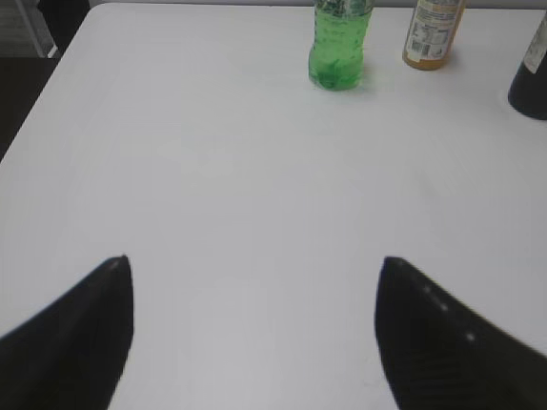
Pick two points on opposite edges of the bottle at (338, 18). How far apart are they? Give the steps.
Actual size ≈ 5.6 cm
Edge pixels: (314, 14), (367, 23)
Size in the image = √((367 − 314)² + (23 − 14)²) = 54 px
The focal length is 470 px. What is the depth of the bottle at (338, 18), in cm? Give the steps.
Depth = focal length × actual size ÷ size in the image = 470 × 5.6 ÷ 54 = 48.7 cm
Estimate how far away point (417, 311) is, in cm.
9.5
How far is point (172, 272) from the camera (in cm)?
38.3
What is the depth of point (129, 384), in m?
0.325
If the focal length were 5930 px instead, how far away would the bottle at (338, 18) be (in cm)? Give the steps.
Depth = focal length × actual size ÷ size in the image = 5930 × 5.6 ÷ 54 = 615.0 cm
